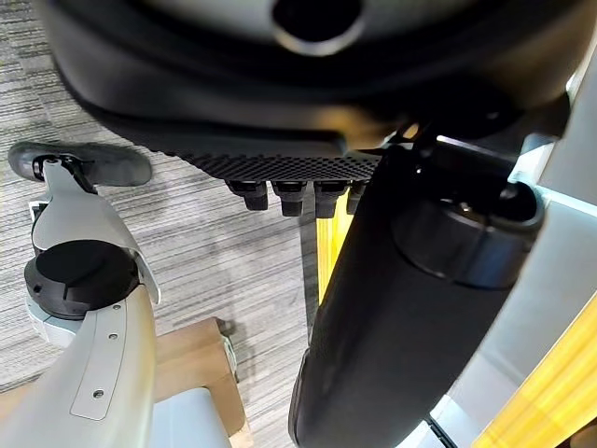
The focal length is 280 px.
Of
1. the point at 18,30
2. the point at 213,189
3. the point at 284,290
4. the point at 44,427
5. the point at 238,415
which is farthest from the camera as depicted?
the point at 284,290

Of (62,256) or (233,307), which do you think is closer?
(62,256)

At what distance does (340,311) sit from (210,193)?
1.965ft

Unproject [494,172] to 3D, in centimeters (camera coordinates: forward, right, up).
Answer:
(5.1, 3.3, 1.1)

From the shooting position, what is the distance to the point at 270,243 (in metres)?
0.742

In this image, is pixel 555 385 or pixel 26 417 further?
pixel 555 385

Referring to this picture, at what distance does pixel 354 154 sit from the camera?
7.4 cm

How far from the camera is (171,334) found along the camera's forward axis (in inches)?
28.29

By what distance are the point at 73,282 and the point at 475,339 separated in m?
0.310

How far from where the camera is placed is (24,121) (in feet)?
1.405

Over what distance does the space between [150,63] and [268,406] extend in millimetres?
1256

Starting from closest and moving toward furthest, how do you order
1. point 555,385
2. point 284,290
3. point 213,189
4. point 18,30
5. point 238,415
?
point 555,385 → point 18,30 → point 213,189 → point 238,415 → point 284,290

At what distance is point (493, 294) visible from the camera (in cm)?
5.2

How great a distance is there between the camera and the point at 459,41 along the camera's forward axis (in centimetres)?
4.0

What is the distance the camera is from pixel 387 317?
2.34 inches

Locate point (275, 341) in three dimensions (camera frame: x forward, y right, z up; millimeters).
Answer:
(924, -125, -353)

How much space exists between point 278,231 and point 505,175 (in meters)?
0.697

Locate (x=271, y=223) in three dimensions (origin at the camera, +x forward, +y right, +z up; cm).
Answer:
(71.8, -10.6, 2.6)

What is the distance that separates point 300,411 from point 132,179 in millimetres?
560

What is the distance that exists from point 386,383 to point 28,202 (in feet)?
2.167

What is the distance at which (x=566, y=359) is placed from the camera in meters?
0.213

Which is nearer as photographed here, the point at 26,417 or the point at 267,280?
the point at 26,417

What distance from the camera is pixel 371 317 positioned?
0.061 meters
